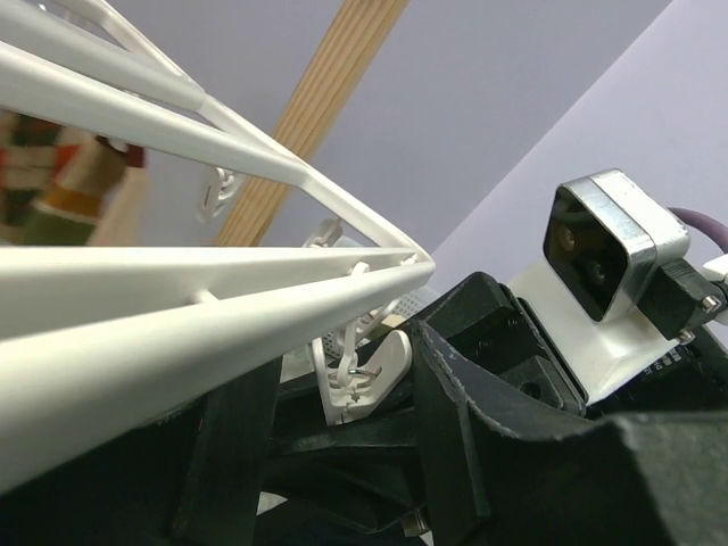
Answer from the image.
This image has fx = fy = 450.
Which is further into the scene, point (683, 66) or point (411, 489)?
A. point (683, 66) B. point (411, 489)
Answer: A
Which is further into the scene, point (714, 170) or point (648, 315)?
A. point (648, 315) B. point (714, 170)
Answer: B
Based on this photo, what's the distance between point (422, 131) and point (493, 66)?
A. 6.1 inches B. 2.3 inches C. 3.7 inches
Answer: A
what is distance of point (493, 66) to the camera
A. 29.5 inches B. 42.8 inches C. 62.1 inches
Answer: A
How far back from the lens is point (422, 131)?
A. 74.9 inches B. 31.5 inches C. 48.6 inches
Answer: B
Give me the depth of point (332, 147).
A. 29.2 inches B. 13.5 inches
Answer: A
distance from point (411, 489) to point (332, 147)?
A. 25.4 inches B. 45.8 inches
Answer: A
